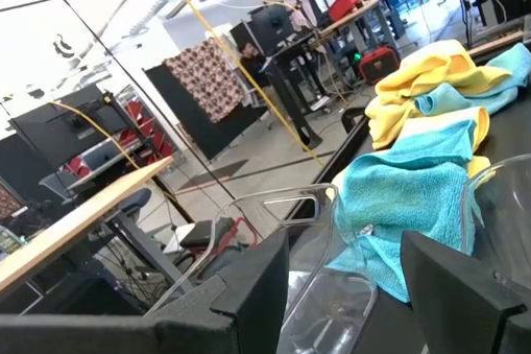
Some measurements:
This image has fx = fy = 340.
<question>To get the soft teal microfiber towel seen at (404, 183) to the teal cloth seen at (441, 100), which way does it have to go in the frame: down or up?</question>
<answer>up</answer>
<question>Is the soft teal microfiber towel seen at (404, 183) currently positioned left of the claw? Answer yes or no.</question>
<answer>No.</answer>
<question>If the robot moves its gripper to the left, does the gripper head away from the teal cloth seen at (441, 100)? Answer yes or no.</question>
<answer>Yes.</answer>
